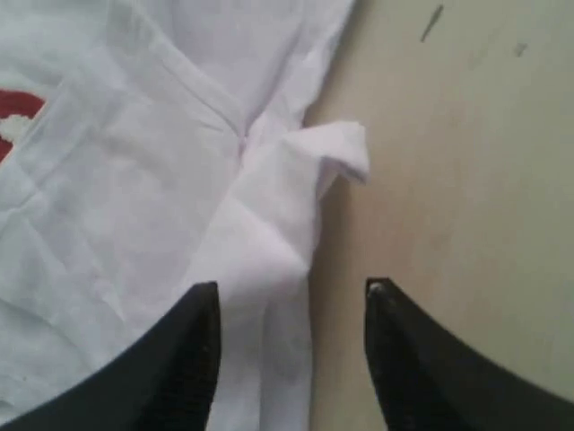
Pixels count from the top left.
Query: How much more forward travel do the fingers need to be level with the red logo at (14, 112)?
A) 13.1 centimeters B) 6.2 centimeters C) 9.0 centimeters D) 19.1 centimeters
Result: A) 13.1 centimeters
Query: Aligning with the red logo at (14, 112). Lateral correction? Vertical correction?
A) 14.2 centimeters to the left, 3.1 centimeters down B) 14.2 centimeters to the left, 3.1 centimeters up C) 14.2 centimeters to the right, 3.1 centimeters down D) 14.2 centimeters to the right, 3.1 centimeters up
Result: B) 14.2 centimeters to the left, 3.1 centimeters up
